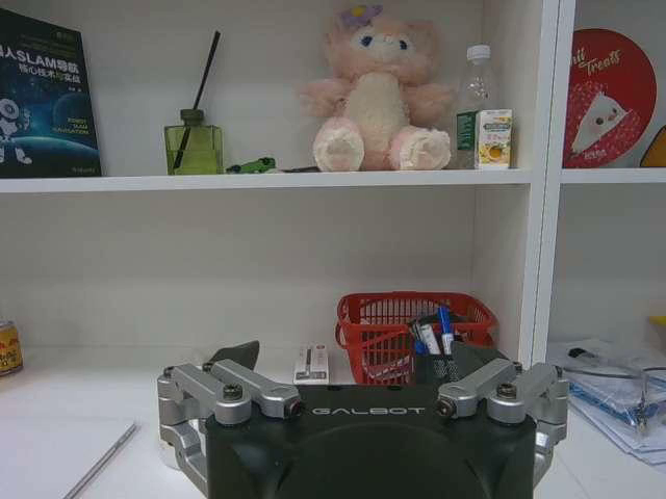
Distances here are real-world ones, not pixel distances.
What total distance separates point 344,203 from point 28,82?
55.3 centimetres

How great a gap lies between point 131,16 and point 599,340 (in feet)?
3.465

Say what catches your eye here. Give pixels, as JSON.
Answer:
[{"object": "shelves", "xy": [349, 366]}]

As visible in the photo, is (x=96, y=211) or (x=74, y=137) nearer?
(x=74, y=137)

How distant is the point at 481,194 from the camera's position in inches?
28.49

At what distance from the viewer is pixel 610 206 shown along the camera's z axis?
755mm

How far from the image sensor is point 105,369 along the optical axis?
74.3cm

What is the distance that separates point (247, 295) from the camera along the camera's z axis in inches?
31.95

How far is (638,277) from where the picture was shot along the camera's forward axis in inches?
30.63

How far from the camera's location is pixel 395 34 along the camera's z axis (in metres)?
0.624

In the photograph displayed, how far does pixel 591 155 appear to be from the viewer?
66.3 cm

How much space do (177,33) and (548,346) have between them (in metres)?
0.890

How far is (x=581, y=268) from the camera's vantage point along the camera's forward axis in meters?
0.779

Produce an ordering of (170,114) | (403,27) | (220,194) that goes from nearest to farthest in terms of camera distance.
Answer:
(220,194), (403,27), (170,114)

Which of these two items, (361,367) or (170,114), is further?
(170,114)

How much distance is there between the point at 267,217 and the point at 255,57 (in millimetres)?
287

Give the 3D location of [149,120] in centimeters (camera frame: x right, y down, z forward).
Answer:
(-34.6, -25.2, 75.2)

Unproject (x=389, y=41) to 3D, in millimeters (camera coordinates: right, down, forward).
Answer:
(82, -328, 619)
